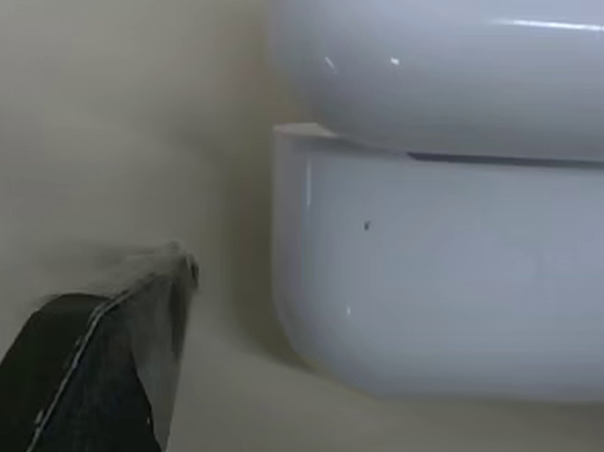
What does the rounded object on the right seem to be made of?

It seems to be made of smooth, glossy plastic.

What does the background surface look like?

A plain beige surface

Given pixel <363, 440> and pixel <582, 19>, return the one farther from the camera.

I'd go with pixel <363, 440>.

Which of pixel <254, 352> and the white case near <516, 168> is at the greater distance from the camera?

Pixel <254, 352>.

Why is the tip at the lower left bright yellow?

It isn't yellow; it's dark, black and grey.

